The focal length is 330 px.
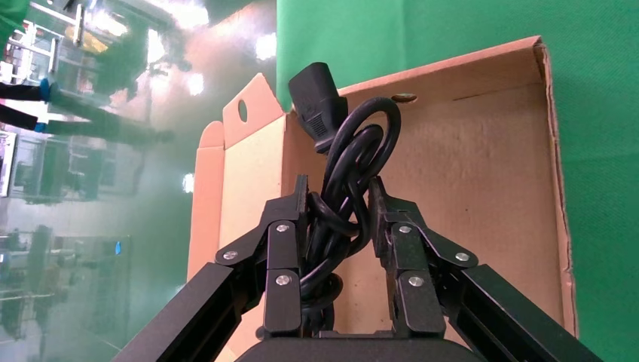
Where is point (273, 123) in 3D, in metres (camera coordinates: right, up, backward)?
(-0.043, 0.057, -0.302)

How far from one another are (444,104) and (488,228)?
0.096m

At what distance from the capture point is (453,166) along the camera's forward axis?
0.779ft

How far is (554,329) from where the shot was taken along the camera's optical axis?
8.0 cm

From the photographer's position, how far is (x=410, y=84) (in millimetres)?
221

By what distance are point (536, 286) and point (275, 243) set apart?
7.02 inches

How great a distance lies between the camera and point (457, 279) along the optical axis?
105 mm

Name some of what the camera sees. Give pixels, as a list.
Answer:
- power cord (340, 197)

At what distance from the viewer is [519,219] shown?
209mm

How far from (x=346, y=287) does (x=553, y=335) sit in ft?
0.697

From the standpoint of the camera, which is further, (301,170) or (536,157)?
(301,170)

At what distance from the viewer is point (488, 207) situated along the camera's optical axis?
8.69 inches

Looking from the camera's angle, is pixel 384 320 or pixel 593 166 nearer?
pixel 593 166

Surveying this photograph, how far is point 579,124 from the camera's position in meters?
0.196

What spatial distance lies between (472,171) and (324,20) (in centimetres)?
21.0

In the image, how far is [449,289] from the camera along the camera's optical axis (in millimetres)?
110

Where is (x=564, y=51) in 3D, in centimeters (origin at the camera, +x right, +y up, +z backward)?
(15.3, 8.4, -20.4)

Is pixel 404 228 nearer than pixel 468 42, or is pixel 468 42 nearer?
pixel 404 228
